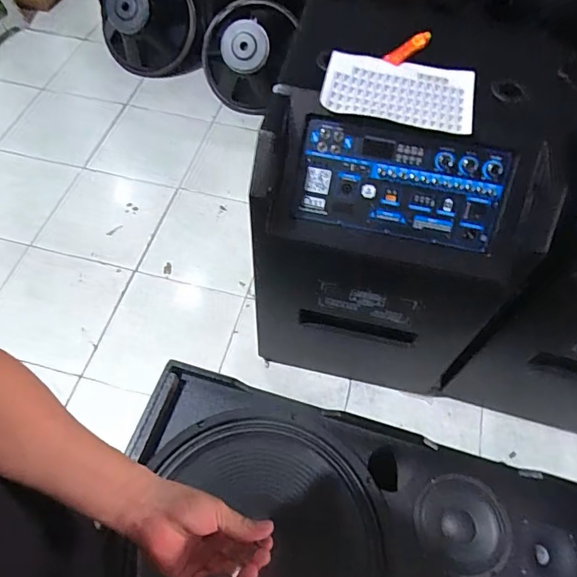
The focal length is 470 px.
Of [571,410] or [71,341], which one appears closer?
[571,410]

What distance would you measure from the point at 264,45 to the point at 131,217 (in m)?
0.814

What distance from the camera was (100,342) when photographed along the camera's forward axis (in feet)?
4.921

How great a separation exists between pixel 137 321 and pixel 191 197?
1.839 ft

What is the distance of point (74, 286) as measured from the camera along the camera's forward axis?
160.9 cm

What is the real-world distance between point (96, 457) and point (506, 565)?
0.700 meters

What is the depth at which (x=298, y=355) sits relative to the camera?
141.6 cm

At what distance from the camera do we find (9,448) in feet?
1.283

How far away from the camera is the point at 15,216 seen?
179.5 centimetres

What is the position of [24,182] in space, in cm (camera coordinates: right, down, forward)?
(-102.5, -41.1, 184.4)

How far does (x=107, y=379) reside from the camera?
1.448m

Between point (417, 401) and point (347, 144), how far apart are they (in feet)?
2.905

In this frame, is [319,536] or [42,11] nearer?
[319,536]

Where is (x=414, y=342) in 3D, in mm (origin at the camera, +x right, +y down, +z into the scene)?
(316, 135, 1189)

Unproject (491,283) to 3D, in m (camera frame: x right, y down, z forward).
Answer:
(0.391, -0.010, 0.914)

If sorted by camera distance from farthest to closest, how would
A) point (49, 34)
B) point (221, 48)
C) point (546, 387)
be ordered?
point (49, 34) > point (221, 48) > point (546, 387)

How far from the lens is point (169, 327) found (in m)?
1.520

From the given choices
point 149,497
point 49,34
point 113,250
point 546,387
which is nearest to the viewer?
point 149,497

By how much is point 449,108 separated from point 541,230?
0.907 feet

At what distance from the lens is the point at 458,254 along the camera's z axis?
2.971 ft

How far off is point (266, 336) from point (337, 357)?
0.708ft

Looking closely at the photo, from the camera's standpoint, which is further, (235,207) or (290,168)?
(235,207)

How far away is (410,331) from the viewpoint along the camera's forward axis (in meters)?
1.128
